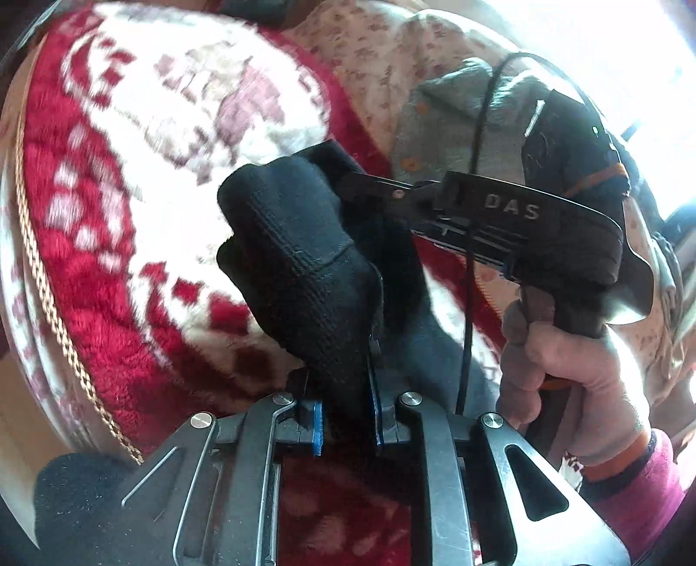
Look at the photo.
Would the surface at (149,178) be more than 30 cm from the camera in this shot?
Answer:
no
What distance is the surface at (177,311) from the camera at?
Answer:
13.5 cm from the camera.
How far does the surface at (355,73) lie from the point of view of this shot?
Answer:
Somewhere near 41.2 cm.
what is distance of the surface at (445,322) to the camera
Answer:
30.4 cm, roughly.
